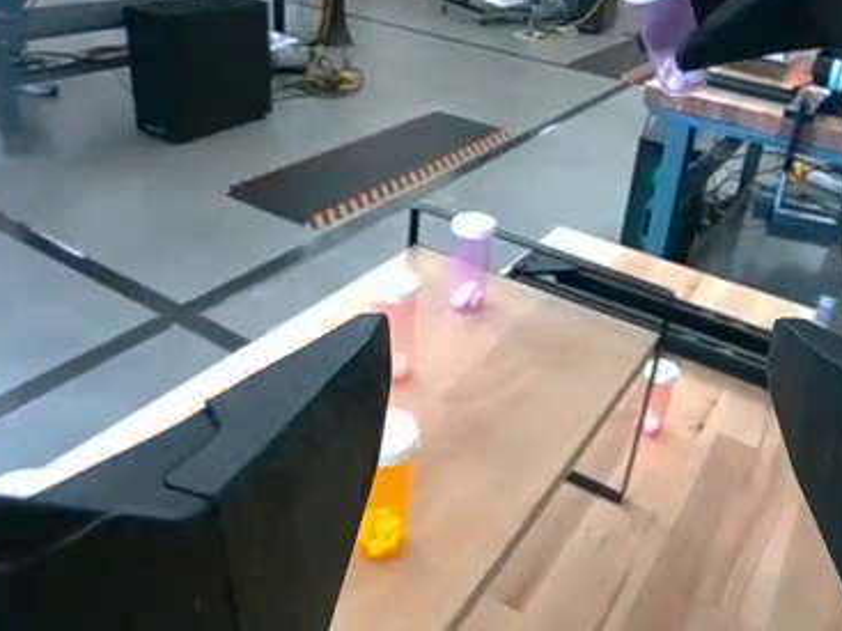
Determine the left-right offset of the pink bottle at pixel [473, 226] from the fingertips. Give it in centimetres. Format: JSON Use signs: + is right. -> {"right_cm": -4.6}
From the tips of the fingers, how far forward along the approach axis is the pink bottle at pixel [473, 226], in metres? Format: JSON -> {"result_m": 0.350}
